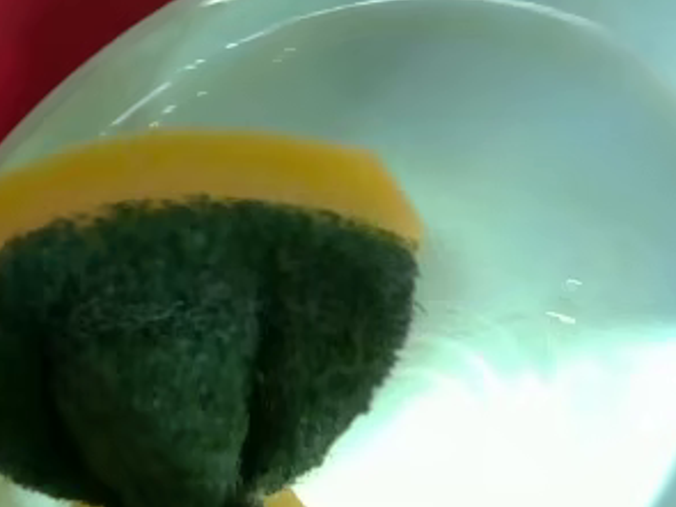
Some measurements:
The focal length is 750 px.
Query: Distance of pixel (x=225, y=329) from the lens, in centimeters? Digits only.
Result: 7.7
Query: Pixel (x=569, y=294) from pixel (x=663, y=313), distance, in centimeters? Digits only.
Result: 2.4
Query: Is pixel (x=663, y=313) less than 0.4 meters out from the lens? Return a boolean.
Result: true
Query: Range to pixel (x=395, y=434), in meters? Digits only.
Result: 0.147
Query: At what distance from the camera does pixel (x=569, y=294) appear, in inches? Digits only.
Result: 6.0
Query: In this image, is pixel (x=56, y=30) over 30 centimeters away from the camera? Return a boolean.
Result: false
